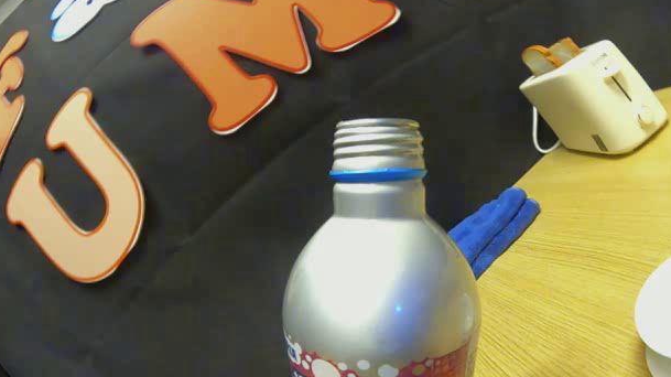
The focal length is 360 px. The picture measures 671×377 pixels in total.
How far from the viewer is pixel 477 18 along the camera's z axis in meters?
0.534

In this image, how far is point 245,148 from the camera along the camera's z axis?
509 mm

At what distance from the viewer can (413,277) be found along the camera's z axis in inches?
3.22

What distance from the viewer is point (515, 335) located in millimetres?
247

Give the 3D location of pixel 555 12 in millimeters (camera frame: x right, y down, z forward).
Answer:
(381, -399, 485)

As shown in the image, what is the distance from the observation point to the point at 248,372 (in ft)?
1.659

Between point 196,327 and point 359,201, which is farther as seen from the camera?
point 196,327

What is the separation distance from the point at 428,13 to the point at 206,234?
55.9cm

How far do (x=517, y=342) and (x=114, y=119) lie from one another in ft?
2.042

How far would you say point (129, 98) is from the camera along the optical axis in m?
0.479

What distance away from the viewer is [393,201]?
8.8cm

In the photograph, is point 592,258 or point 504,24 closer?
point 592,258

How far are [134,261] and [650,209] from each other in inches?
26.62

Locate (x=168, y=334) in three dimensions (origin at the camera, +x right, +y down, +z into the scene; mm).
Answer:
(-283, 253, 484)

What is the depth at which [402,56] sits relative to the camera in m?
0.573

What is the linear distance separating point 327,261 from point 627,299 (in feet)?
0.821

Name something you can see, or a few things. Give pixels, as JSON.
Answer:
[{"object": "silver water bottle", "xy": [382, 321]}]

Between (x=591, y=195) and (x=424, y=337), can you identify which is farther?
(x=591, y=195)
